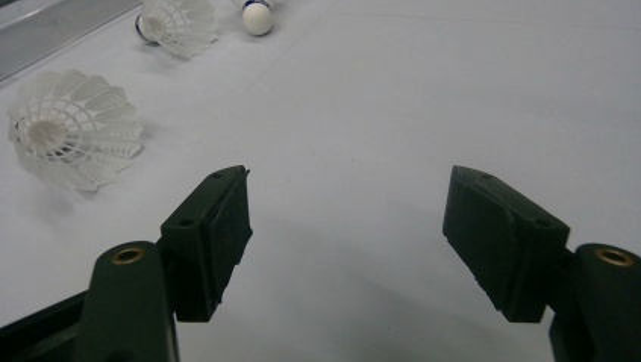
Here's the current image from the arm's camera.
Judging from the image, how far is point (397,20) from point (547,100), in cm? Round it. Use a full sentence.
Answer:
Point (397,20) and point (547,100) are 14 cm apart.
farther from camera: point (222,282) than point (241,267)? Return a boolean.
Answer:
false
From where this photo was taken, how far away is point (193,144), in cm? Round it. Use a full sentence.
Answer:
Point (193,144) appears at a camera distance of 20 cm.
